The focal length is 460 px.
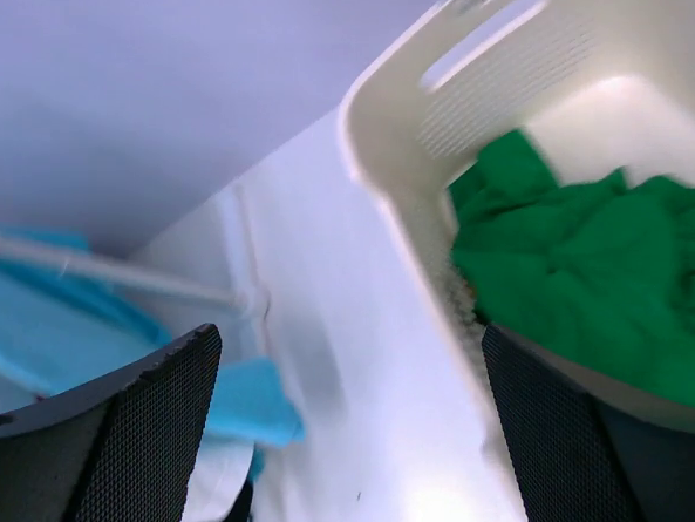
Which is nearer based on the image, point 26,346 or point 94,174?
point 26,346

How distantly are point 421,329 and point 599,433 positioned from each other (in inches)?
16.40

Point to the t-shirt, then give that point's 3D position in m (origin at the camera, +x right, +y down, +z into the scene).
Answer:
(597, 280), at (0.167, 0.013, 0.302)

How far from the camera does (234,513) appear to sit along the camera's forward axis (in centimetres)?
43.6

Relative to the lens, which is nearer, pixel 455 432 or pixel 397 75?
pixel 397 75

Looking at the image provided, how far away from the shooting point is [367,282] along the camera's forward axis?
54.2 cm

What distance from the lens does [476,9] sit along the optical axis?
13.84 inches

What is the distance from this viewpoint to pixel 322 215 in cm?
60.2

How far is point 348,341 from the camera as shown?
53.5 cm

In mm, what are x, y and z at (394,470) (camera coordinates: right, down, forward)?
(49, 218, 468)

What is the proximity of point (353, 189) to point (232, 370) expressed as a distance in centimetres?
29.2

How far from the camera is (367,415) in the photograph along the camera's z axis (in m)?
0.500

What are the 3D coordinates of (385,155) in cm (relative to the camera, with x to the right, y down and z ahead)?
(3.2, -9.1, 39.8)

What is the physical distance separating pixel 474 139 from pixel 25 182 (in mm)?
567

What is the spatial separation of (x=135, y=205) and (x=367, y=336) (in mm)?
423

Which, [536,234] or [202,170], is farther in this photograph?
[202,170]

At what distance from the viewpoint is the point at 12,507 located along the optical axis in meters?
0.061

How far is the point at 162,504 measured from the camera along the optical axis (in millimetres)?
104
